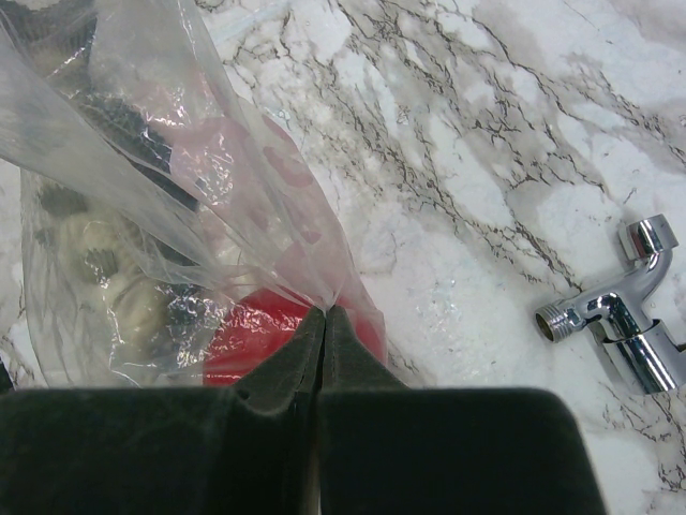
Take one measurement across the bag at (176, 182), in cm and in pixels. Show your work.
True span ≈ 17.4 cm
Edge pixels: (21, 205), (306, 164)
Apparent span = √((306 − 21)² + (205 − 164)²) = 288 px
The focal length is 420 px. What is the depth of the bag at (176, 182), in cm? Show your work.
Distance from the camera = focal length × true span ÷ apparent span = 420 × 17.4 ÷ 288 = 25.4 cm
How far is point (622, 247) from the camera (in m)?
0.230
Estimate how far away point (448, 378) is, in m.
0.232
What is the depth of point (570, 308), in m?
0.213
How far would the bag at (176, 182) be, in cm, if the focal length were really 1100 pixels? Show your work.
Distance from the camera = focal length × true span ÷ apparent span = 1100 × 17.4 ÷ 288 = 66.5 cm
